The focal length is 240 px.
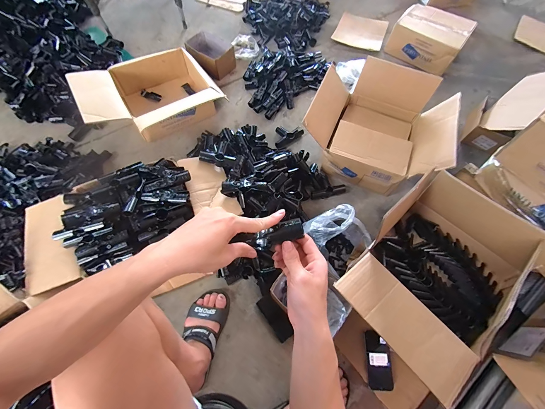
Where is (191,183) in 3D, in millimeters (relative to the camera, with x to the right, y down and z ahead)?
(-252, -66, 753)

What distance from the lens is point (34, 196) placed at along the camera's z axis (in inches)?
29.59

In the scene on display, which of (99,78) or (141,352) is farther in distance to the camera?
(99,78)

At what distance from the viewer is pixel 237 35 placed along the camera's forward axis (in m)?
1.26

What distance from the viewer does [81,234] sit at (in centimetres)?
63.2

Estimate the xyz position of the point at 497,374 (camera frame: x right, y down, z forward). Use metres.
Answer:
(0.604, 0.457, 0.652)

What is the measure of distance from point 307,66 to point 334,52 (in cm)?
26.1

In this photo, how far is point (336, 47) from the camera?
132.4 centimetres

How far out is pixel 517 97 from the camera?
39.38 inches

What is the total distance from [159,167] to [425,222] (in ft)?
2.83

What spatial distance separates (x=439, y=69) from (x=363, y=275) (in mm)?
1218

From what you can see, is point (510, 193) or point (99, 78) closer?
point (510, 193)

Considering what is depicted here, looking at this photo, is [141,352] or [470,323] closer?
[141,352]

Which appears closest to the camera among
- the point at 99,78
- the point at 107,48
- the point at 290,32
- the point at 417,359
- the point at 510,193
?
the point at 417,359

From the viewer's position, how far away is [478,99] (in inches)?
47.15

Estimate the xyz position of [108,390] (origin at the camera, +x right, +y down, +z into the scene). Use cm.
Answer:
(-22.3, 25.3, 32.9)

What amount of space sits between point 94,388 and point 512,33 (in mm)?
2413

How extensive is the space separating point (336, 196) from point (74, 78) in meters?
1.04

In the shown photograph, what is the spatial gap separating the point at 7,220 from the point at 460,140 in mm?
1702

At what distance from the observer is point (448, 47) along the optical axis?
3.794 feet

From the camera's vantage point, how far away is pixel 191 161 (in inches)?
31.16

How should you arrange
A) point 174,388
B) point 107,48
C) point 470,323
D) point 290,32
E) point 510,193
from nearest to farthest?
point 174,388 → point 470,323 → point 510,193 → point 107,48 → point 290,32

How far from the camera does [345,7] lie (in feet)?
4.83
